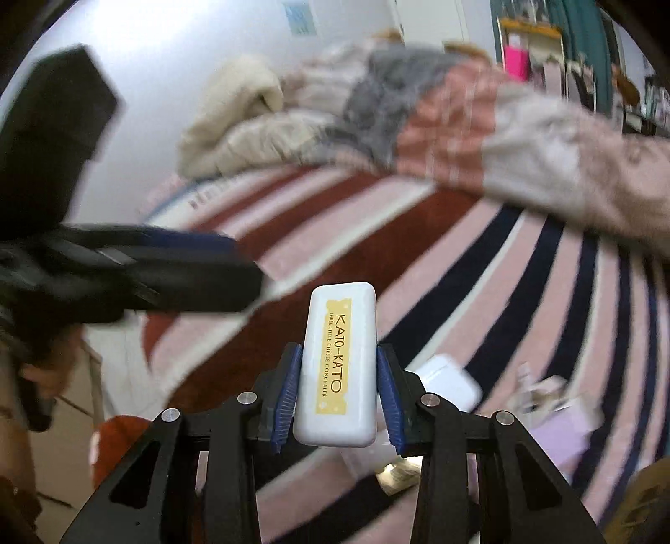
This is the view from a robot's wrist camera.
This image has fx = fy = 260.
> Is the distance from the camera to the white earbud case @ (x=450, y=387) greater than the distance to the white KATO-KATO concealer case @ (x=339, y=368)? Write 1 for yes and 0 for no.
1
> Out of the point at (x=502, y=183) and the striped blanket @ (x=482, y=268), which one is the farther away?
The point at (x=502, y=183)
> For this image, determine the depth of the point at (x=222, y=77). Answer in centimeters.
43.6 centimeters
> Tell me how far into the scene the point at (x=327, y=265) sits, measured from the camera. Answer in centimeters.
27.7 centimeters
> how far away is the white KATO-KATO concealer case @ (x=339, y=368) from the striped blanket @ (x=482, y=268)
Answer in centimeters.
20.8 centimeters
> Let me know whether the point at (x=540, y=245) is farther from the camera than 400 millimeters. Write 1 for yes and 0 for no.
0
